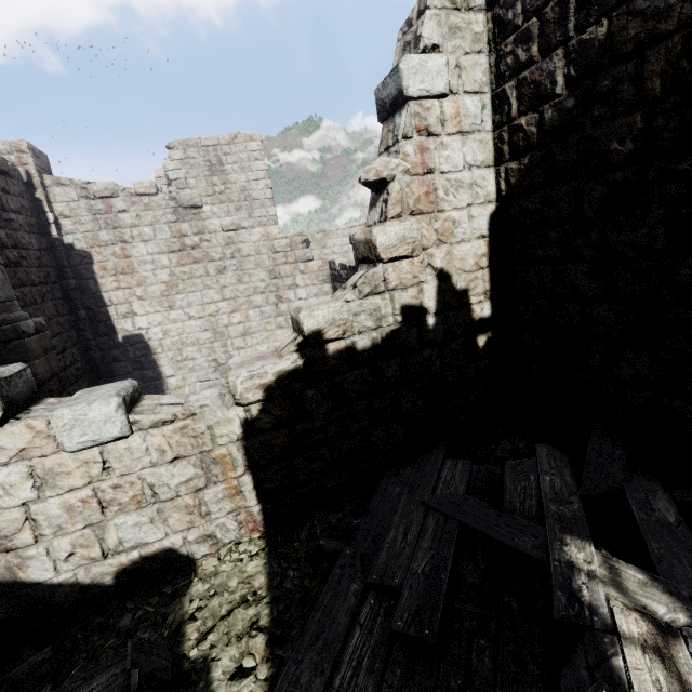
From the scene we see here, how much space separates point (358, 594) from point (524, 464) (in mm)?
2621

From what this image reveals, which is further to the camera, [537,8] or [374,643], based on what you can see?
[537,8]

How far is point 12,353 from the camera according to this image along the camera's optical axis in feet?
22.4

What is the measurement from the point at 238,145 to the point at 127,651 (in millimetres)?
18079

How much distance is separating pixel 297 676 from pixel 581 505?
3139 millimetres

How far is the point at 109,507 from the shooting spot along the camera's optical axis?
4.01 m

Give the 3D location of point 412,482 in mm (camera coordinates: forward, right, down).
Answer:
(4672, 898, 1847)

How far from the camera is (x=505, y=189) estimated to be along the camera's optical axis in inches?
195

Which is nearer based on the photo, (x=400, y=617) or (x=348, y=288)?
(x=400, y=617)

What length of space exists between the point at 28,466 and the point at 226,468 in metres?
2.01

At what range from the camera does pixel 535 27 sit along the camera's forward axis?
4039 mm

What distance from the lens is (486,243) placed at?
17.2 feet

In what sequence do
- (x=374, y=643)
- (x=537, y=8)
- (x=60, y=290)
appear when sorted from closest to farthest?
(x=374, y=643) → (x=537, y=8) → (x=60, y=290)

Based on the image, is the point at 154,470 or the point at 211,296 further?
the point at 211,296

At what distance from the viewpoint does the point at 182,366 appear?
41.5ft

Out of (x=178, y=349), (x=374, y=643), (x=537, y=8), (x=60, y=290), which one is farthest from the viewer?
(x=178, y=349)

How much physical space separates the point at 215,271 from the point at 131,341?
12.2 ft

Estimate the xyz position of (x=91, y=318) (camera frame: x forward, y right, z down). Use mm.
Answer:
(11445, -8423, -912)

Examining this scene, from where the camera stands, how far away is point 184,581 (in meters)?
4.24

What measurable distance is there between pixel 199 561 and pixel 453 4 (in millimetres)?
7872

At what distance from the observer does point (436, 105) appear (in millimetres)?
4574

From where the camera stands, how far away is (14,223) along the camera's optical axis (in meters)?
9.00

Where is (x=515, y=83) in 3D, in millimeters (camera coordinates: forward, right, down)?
(4445, 2174, -3369)
